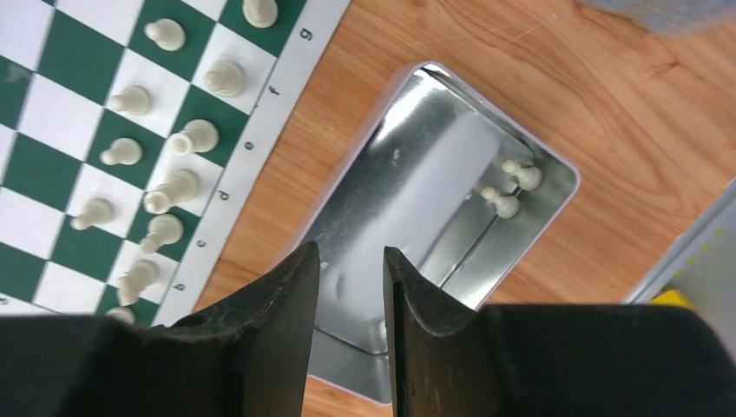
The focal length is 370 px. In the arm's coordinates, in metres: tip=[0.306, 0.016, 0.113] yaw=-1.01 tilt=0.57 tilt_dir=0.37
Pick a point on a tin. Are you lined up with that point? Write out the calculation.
Tin: pixel (417, 173)
Where the gripper would land: (337, 187)
Gap right in the picture ~ 0.053 m
Gap up in the picture ~ 0.007 m
Picture right, in the arm's axes = (cos(yaw), sin(yaw)) = (cos(-1.01), sin(-1.01)) = (0.532, -0.847)
Picture up, in the arm's axes = (-sin(yaw), cos(yaw)) = (0.847, 0.532)
Move = gap right * picture right + gap up * picture up = 0.053 * (0.532, -0.847) + 0.007 * (0.847, 0.532) = (0.034, -0.041) m
Target = tip + move = (0.306, 0.016) + (0.034, -0.041) = (0.340, -0.025) m
Distance to move = sqrt(0.034**2 + (-0.041)**2) = 0.053 m
Lined up (within 0.02 m)? 0.053 >= 0.02, so no
